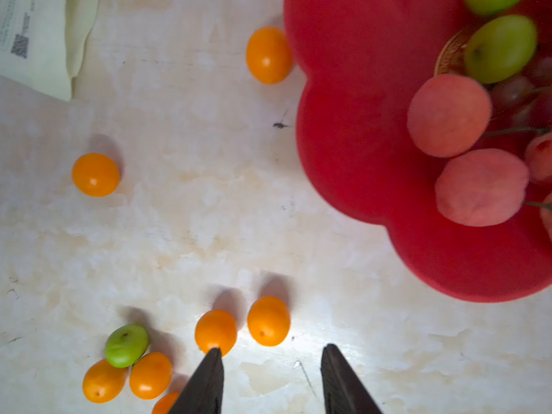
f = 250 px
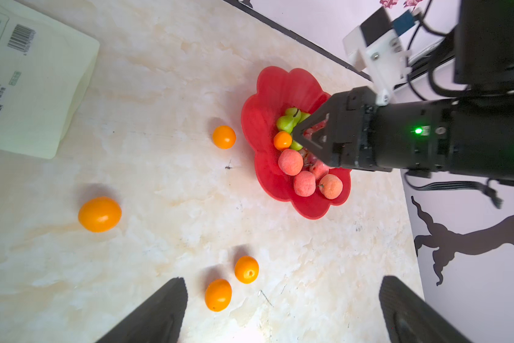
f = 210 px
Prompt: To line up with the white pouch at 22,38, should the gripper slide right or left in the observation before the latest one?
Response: Left.

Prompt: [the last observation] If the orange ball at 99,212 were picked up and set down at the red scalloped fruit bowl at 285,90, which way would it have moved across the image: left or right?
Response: Right.

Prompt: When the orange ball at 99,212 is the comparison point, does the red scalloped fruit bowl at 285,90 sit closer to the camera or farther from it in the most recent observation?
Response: Farther.

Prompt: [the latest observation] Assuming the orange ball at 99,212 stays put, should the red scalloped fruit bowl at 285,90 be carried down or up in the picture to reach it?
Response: Down.

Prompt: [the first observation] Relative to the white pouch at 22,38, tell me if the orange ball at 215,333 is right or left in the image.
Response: Right.

